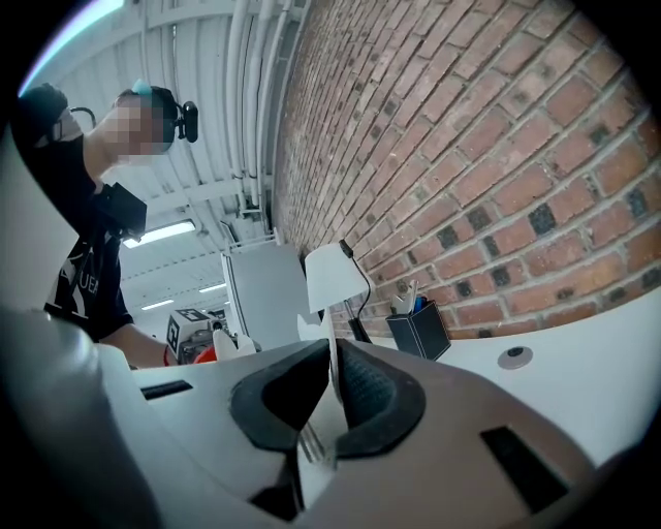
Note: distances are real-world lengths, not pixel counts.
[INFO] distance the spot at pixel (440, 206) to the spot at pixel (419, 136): 168 mm.
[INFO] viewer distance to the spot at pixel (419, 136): 268 mm.
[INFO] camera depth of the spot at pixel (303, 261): 1321 mm.
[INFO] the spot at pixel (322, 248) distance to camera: 449 mm.
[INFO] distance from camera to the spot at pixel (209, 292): 3847 mm.
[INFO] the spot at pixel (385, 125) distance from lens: 330 mm.
